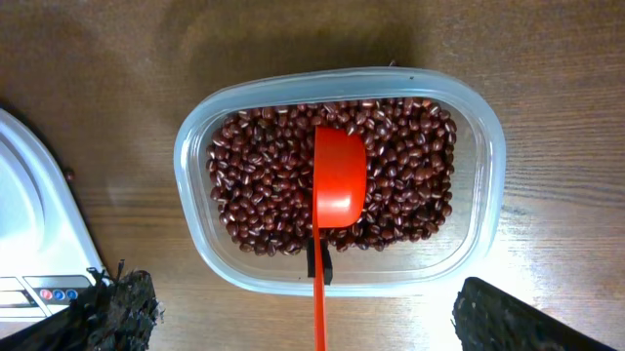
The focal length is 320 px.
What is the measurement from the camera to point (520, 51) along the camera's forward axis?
18.9cm

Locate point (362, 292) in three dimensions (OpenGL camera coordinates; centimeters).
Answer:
(2.9, -6.5, -17.5)

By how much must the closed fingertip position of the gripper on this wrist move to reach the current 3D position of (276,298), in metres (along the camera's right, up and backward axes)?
(-0.029, -0.076, -0.188)

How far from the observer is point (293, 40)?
0.667 ft

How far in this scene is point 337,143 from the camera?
16.7 cm

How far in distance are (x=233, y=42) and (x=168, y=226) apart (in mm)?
162

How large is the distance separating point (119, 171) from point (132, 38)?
104 millimetres

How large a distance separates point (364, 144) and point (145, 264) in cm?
23.6

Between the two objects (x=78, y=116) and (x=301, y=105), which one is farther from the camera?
(x=78, y=116)

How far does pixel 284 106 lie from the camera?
0.166m

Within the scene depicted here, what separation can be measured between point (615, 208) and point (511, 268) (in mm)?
78

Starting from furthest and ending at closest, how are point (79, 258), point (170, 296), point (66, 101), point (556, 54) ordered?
point (170, 296) > point (79, 258) > point (66, 101) > point (556, 54)

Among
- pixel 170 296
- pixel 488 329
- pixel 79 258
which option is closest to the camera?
pixel 488 329

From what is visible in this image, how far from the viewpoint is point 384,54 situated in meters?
0.199

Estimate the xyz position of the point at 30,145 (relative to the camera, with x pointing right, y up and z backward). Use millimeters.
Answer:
(-209, 22, -234)

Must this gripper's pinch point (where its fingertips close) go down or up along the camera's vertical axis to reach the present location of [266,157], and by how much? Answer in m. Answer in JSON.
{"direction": "up", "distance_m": 0.044}

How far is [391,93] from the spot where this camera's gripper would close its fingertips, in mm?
92

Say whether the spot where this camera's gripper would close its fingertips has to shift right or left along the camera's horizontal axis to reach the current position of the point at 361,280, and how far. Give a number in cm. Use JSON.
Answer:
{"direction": "right", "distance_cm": 3.0}

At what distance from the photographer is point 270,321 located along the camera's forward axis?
0.962ft

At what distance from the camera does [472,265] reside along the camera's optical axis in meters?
0.164

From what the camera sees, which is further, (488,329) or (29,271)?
(29,271)

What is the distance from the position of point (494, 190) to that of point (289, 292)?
12.0 centimetres

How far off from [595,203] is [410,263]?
132 mm

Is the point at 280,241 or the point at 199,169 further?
the point at 280,241

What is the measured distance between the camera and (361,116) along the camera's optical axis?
166mm

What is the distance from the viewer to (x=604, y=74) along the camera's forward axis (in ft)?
0.616

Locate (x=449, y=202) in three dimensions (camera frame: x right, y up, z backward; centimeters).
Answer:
(8.9, -1.8, -20.1)
